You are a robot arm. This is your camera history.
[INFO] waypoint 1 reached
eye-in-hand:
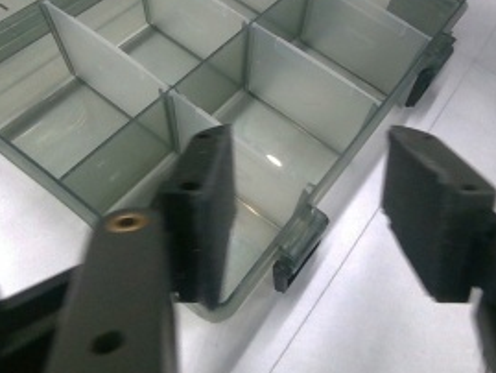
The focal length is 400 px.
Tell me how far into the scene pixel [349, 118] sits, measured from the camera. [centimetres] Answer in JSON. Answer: {"answer_cm": 16.6}
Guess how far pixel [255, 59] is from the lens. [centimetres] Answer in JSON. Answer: {"answer_cm": 17.9}
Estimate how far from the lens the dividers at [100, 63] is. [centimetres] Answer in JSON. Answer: {"answer_cm": 16.8}
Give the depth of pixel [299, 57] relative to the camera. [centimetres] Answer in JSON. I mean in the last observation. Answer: {"answer_cm": 16.0}
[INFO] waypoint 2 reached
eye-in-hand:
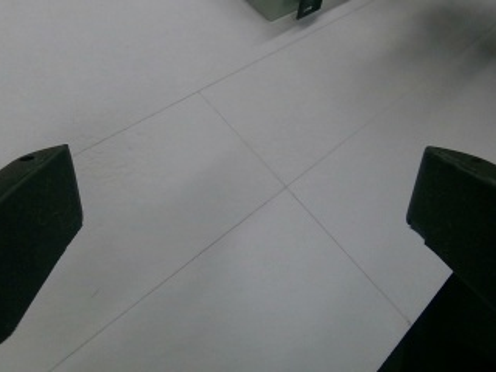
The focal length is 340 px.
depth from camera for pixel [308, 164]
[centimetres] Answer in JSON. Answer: {"answer_cm": 23.4}
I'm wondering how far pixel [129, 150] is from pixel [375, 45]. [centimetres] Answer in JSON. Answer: {"answer_cm": 23.8}
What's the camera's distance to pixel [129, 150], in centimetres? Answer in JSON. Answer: {"answer_cm": 20.5}
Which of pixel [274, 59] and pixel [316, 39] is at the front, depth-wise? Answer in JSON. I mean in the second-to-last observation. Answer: {"answer": "pixel [274, 59]"}
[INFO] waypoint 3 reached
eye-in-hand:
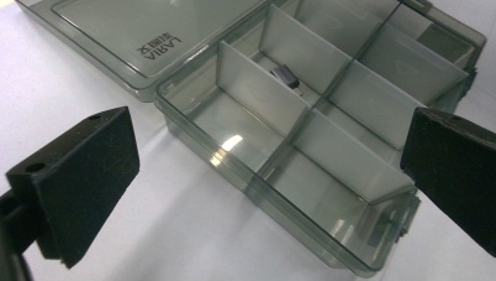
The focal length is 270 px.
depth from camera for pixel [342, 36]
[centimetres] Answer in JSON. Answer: {"answer_cm": 20.4}
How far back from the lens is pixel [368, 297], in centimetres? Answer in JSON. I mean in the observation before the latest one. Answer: {"answer_cm": 20.2}
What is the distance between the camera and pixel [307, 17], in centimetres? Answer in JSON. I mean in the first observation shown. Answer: {"answer_cm": 20.5}
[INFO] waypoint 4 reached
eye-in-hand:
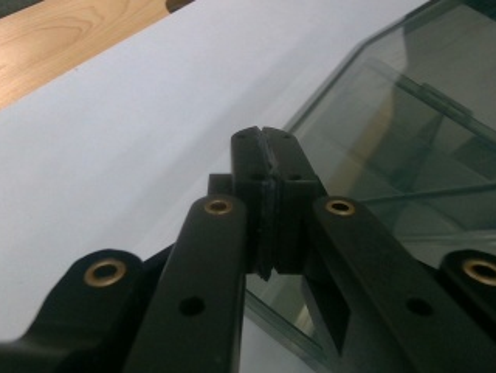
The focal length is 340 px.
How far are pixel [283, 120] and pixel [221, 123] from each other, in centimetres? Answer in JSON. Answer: {"answer_cm": 4.8}
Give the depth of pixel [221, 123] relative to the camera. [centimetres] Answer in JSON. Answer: {"answer_cm": 23.8}
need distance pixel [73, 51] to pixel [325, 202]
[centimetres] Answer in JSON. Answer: {"answer_cm": 26.8}
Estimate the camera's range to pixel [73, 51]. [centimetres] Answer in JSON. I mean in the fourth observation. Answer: {"answer_cm": 26.6}
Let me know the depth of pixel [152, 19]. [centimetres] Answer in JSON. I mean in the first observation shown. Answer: {"answer_cm": 21.0}
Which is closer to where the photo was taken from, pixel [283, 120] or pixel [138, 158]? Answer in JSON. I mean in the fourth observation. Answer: {"answer": "pixel [138, 158]"}
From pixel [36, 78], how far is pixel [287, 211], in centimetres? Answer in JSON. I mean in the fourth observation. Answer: {"answer_cm": 24.7}
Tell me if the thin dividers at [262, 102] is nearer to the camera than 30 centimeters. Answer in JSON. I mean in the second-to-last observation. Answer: {"answer": true}
